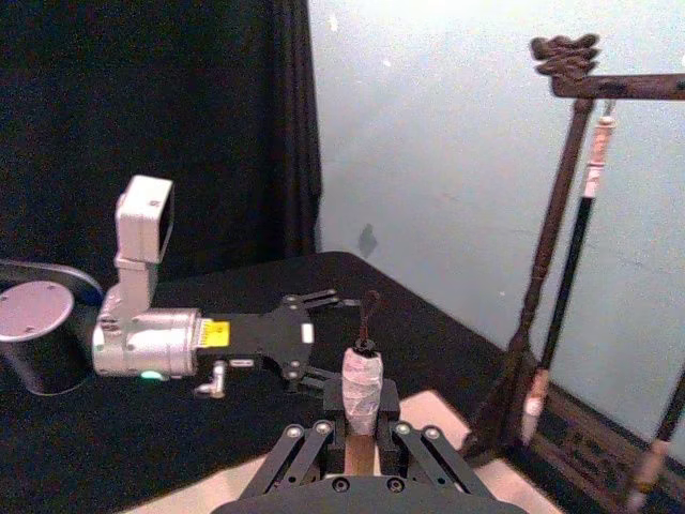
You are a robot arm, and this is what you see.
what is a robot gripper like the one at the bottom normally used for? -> grabbing and holding things
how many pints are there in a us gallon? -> 8 pints
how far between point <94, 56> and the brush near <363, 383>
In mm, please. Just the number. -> 828
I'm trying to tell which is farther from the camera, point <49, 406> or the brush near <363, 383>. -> point <49, 406>
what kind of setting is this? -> it's an indoor robot workspace with a black-covered surface, a black curtain and a pale blue wall.
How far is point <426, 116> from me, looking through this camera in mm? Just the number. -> 626
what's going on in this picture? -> a gripper in the foreground holds a wrapped handle with a loop on its end, while another robot arm and a dark rack with long hanging items can be seen beyond it.
